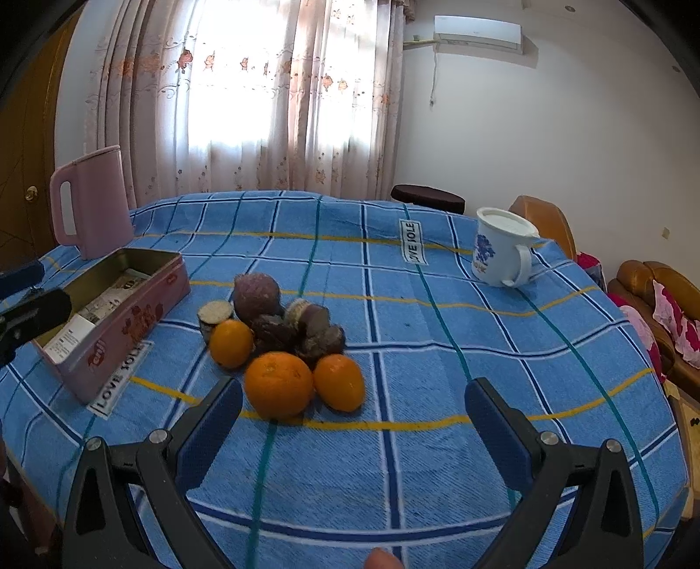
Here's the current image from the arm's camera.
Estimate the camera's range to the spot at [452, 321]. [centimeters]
27.0 centimeters
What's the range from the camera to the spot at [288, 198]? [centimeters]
44.4 centimeters
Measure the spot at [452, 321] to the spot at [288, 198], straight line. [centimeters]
34.7 centimeters
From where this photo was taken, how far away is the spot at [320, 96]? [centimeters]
129.3 centimeters
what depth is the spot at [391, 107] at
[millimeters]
1889 millimeters
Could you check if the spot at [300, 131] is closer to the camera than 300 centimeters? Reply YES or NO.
YES
